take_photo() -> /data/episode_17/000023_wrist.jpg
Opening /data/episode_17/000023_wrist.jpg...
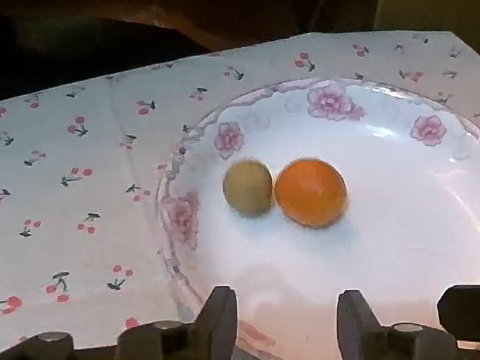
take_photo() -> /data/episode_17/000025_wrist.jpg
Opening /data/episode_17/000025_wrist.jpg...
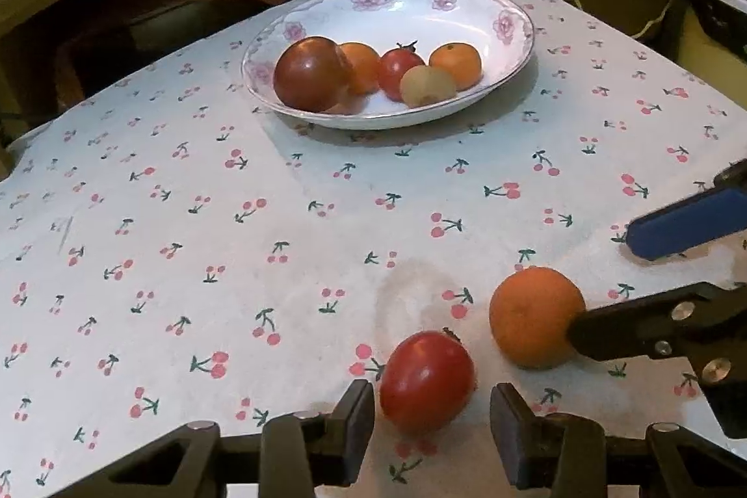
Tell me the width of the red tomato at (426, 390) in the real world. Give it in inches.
1.3 inches
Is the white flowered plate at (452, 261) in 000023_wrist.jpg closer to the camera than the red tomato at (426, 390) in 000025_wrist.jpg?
no
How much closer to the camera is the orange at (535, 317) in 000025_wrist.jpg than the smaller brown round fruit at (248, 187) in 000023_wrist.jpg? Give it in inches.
3.4 inches
